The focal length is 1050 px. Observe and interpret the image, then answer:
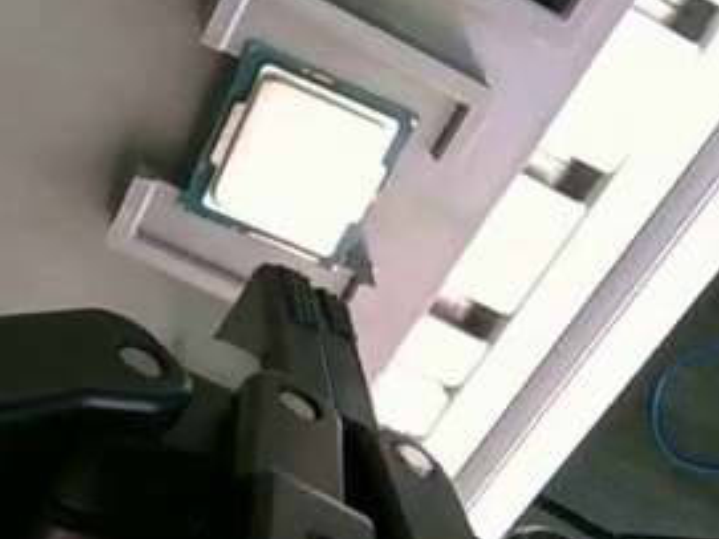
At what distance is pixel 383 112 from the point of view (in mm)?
217

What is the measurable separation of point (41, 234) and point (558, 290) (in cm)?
12.2

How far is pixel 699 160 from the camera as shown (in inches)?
9.83

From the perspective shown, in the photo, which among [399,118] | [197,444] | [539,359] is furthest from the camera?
[539,359]

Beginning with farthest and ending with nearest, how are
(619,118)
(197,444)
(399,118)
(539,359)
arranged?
(539,359), (619,118), (399,118), (197,444)

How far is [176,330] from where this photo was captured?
0.247 meters

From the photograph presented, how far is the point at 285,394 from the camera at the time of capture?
4.96 inches

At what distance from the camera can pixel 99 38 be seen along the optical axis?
0.218 metres

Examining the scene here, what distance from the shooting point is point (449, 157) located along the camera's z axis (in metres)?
0.223

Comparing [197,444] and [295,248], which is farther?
[295,248]

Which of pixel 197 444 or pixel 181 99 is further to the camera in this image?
pixel 181 99

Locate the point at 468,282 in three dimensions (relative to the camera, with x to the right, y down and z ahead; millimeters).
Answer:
(25, 4, 255)

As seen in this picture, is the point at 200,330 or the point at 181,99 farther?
the point at 200,330

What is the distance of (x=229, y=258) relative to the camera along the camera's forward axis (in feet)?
0.756

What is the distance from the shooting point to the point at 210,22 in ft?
0.677

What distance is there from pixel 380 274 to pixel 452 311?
0.082ft

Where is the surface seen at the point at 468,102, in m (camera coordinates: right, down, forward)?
(0.021, -0.032, 0.218)

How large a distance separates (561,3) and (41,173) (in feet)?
0.365

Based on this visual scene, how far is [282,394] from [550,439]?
165mm

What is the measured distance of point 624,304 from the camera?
263 millimetres

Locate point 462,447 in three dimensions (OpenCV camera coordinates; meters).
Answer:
(0.027, 0.046, 0.276)

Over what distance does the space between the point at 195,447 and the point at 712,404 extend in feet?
4.225
